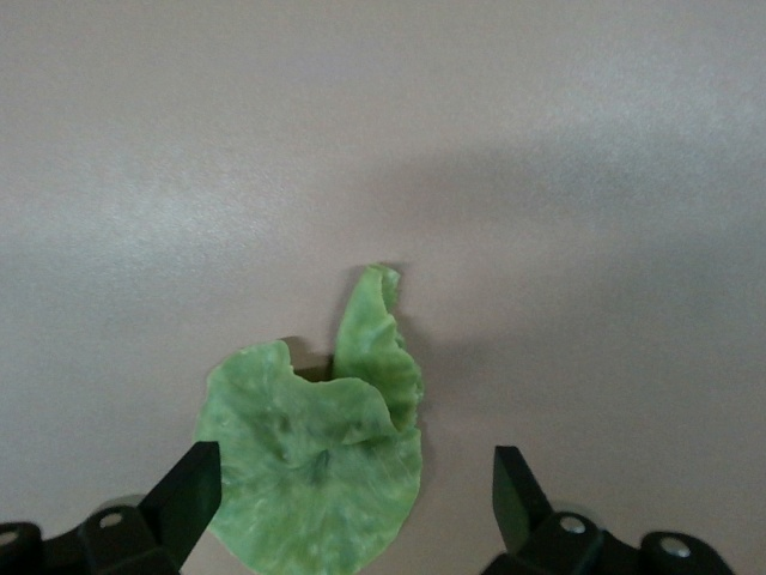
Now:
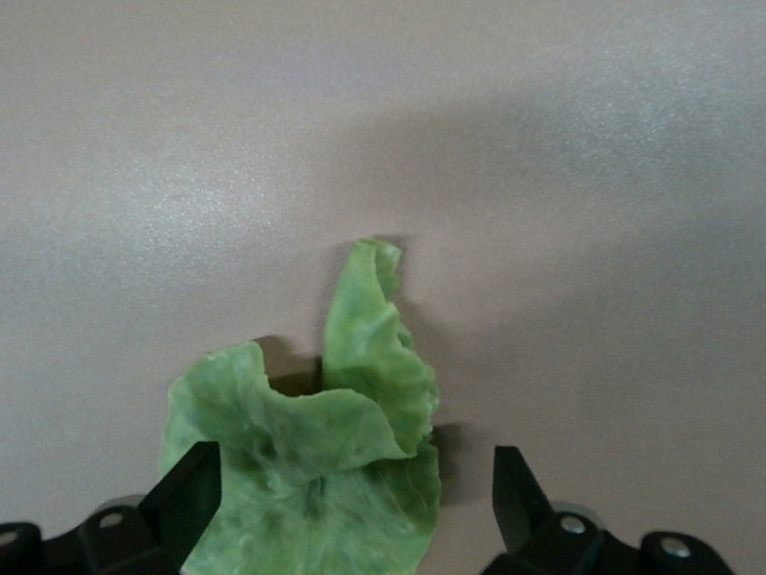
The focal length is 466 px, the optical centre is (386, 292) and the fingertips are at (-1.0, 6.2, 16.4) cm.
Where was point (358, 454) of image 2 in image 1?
[360, 431]
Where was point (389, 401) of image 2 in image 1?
[384, 390]
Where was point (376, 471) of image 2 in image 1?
[371, 447]
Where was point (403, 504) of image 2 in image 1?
[392, 475]
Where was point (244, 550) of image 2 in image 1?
[259, 512]
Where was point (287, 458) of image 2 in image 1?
[302, 433]
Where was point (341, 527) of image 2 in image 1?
[340, 494]
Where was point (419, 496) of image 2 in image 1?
[405, 468]
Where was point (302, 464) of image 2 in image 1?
[314, 438]
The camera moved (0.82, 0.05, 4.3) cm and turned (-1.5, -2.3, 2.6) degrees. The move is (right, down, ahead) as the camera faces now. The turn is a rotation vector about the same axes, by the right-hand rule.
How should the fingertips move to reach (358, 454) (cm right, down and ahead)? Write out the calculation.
In image 1: (360, 431)
Lens distortion: small
Corrected for the turn = (360, 431) rotated by (1.5, 2.3, -2.6) degrees = (385, 418)
Shift in y = 418 − 454 = -36 px
Pixels from centre = 418 − 292 = 126 px
Depth = (focal length × move down − pixels from centre × move ahead) ÷ shift = (466 × 0.05 − 126 × 4.3) ÷ (-36) = (23.3 − 541.8) ÷ (-36) = -518.5 ÷ (-36) = 14.4 cm
Right of the camera = (x − centre x) × depth ÷ focal length = (358 − 386) × 14.4 ÷ 466 = -0.9 cm
Down from the camera = (y − centre y) × depth ÷ focal length = (454 − 292) × 14.4 ÷ 466 = 5.0 cm
Offset = (right, down, depth) − fingertips = (-0.9, 5.0, 14.4) − (-1.0, 6.2, 16.4) = (0.1, -1.2, -2.0) cm
Would the fingertips close on that exact spot? maybe
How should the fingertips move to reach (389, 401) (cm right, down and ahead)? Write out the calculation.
In image 1: (384, 390)
Lens distortion: small
Corrected for the turn = (384, 390) rotated by (1.5, 2.3, -2.6) degrees = (407, 377)
Shift in y = 377 − 401 = -24 px
Pixels from centre = 377 − 292 = 85 px
Depth = (focal length × move down − pixels from centre × move ahead) ÷ shift = (466 × 0.05 − 85 × 4.3) ÷ (-24) = (23.3 − 365.5) ÷ (-24) = -342.2 ÷ (-24) = 14.3 cm
Right of the camera = (x − centre x) × depth ÷ focal length = (389 − 386) × 14.3 ÷ 466 = 0.1 cm
Down from the camera = (y − centre y) × depth ÷ focal length = (401 − 292) × 14.3 ÷ 466 = 3.3 cm
Offset = (right, down, depth) − fingertips = (0.1, 3.3, 14.3) − (-1.0, 6.2, 16.4) = (1.1, -2.9, -2.1) cm
Would the fingertips close on that exact spot? no
